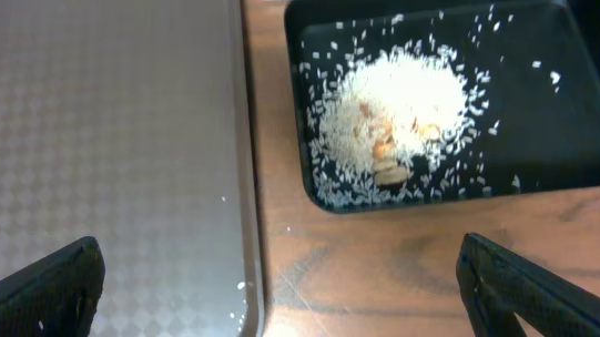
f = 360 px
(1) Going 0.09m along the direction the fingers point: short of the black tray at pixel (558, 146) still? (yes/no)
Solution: yes
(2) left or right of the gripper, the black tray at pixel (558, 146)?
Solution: right
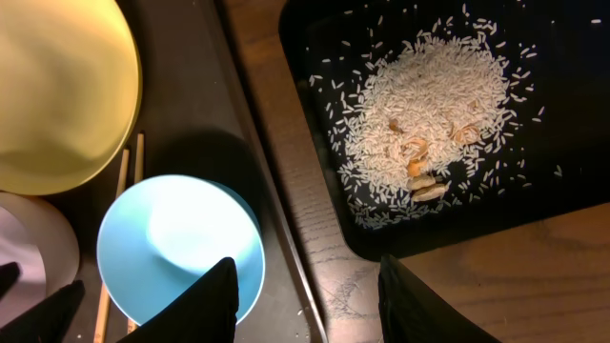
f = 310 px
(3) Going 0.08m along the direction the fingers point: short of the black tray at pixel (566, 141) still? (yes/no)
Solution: yes
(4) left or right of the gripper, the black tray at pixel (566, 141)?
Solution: right
